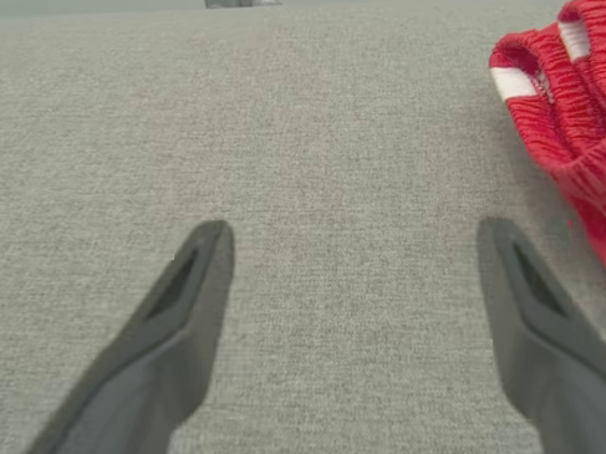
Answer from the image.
Operator: depth of the spot at (30, 297)
A rough figure will do.
Robot: 22 cm.
Operator: How far back from the lens is the spot at (158, 148)? A rough figure will do.
Robot: 27 cm.
Operator: Say the depth of the spot at (388, 301). A rough figure will do.
Robot: 21 cm.
